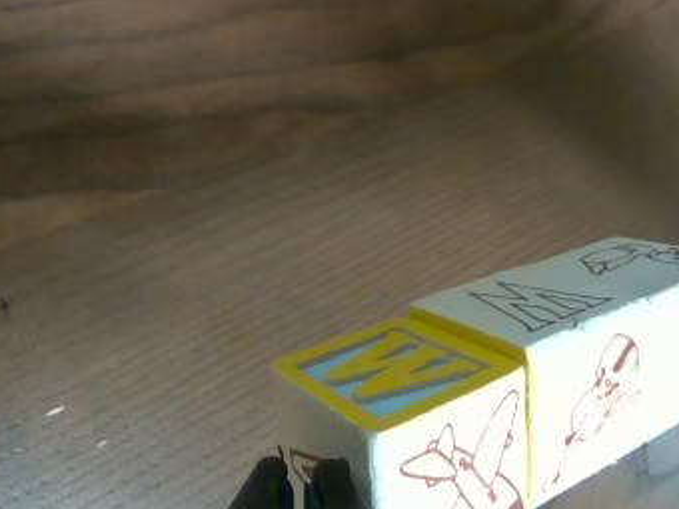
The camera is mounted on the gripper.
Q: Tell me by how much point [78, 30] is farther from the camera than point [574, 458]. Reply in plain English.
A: Looks like 10.5cm.
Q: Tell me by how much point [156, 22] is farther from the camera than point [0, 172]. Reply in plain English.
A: Looks like 3.5cm.
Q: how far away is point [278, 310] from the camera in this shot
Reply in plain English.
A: Point [278, 310] sits about 23.6cm away.
